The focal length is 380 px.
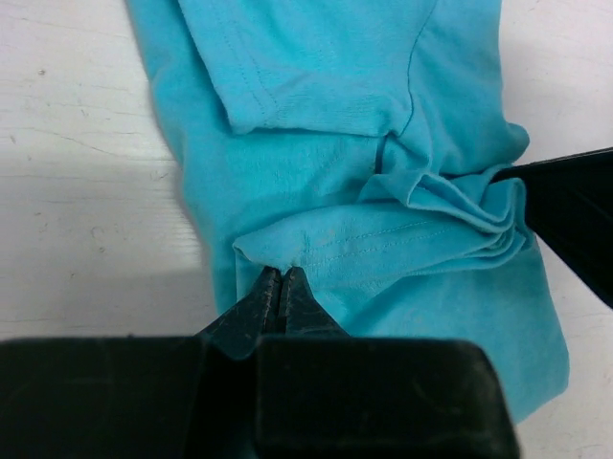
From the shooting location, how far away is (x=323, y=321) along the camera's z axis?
9.0 centimetres

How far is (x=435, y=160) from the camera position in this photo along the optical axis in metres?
0.176

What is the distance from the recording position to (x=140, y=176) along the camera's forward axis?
0.501 feet

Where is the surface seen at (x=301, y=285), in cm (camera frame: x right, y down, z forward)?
(0.1, 1.7, 11.9)

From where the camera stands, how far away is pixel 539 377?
0.207 metres

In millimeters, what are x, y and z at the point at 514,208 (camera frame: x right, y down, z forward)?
(98, -11, 170)

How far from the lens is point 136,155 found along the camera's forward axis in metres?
0.152

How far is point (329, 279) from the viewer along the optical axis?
156mm

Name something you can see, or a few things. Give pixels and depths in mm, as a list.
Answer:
- teal t-shirt (335, 172): 167 mm

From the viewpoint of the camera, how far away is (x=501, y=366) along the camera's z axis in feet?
0.649

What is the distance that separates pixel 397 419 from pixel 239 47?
0.154 m

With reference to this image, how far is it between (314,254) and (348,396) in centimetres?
12.0

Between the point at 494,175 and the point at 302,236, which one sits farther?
the point at 494,175

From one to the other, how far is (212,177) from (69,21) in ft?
0.259

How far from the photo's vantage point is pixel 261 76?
0.151 metres

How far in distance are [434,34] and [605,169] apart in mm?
101

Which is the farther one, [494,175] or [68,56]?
[494,175]

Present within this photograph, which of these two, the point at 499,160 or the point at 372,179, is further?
the point at 499,160
